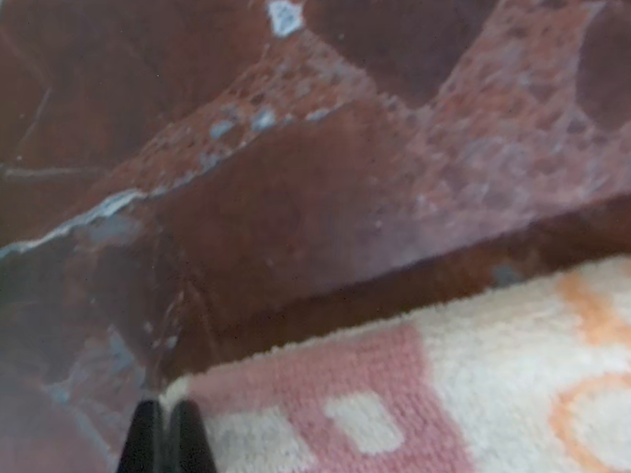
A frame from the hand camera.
Roughly how far is pixel x=454, y=58 from pixel x=430, y=294 in the actual scene? about 4.0 cm
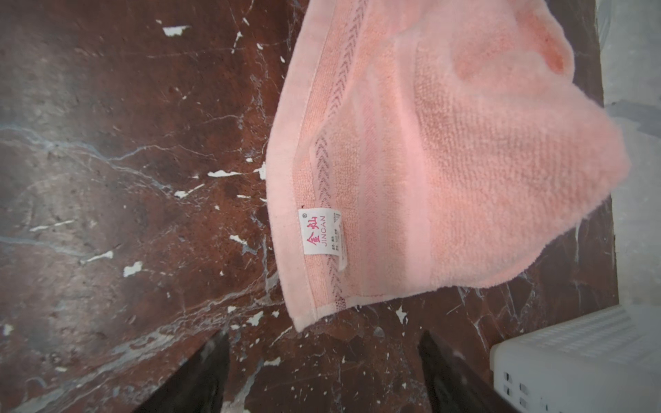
Roughly how far is pixel x=173, y=146 from pixel x=489, y=180 in the actual scene? about 15.0 cm
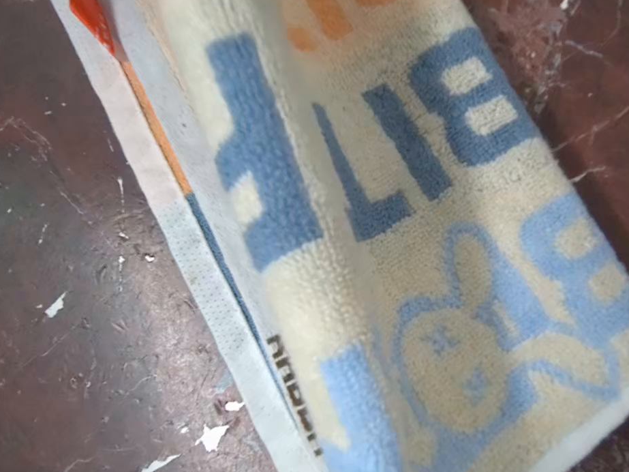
Roughly how far is pixel x=78, y=340 from pixel x=425, y=52 in the actual scene? about 17.1 cm
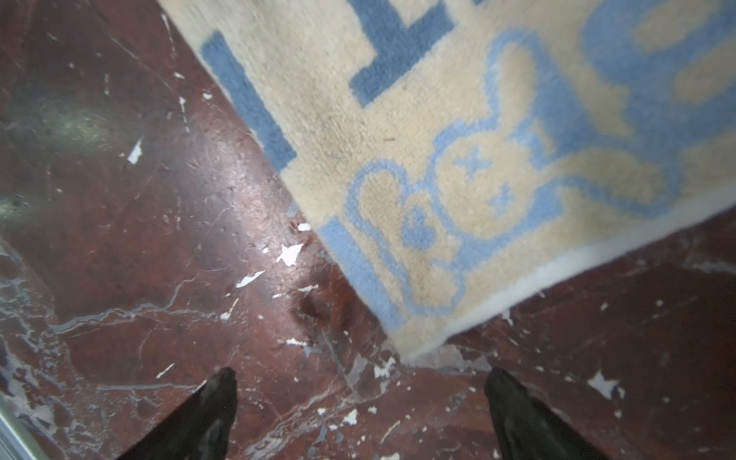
Roughly how far is pixel x=355, y=36 from pixel x=558, y=306 in the actual scene? about 12.1 cm
